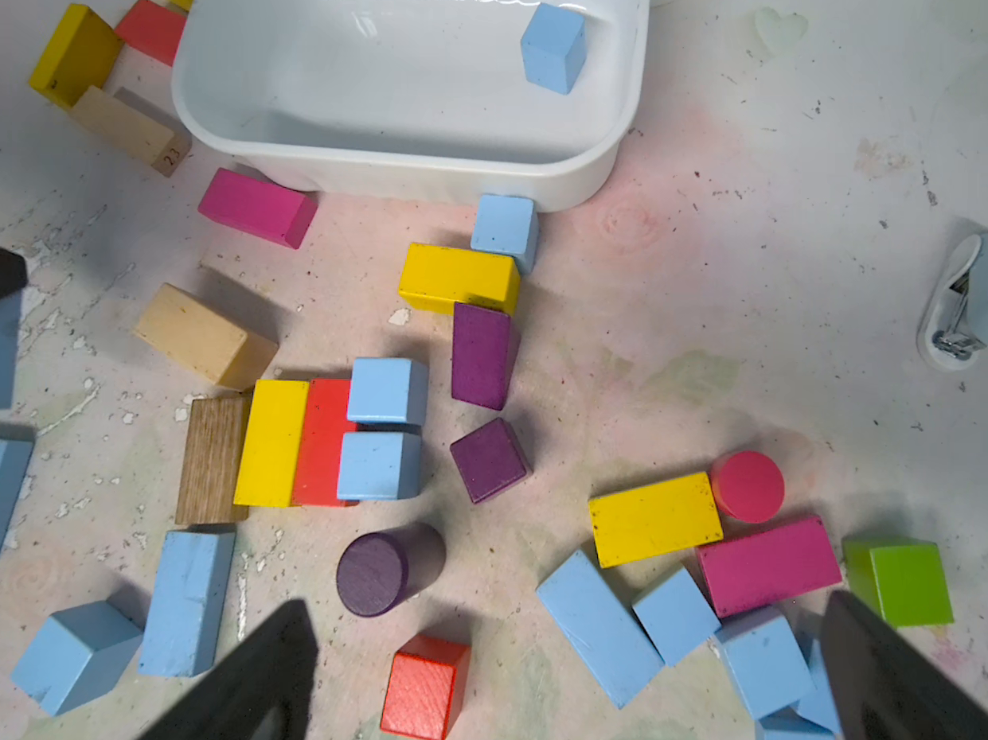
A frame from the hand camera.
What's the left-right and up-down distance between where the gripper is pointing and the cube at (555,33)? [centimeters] Approximately 0.3 cm to the left and 8.4 cm up.
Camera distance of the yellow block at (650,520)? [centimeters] 25.8 cm or so.
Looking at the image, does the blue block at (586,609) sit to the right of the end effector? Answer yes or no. Yes
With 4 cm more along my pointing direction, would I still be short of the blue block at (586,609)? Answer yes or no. Yes
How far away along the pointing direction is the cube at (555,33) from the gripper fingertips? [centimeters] 28.6 cm or so.
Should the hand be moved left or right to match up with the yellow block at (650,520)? From what I can see, right.
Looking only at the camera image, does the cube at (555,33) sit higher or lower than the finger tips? In the camera image, the cube at (555,33) appears higher than the finger tips.
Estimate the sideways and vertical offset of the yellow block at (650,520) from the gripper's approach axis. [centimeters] In the gripper's frame, pointing the fingers straight at the yellow block at (650,520) calls for a shift of 4.4 cm to the right and 11.1 cm down.
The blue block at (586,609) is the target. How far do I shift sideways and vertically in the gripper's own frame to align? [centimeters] The in-plane displacement from the gripper axis to the blue block at (586,609) amounts to 1.3 cm to the right and 13.9 cm down.
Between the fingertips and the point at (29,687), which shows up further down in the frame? The point at (29,687) is further down in the frame.
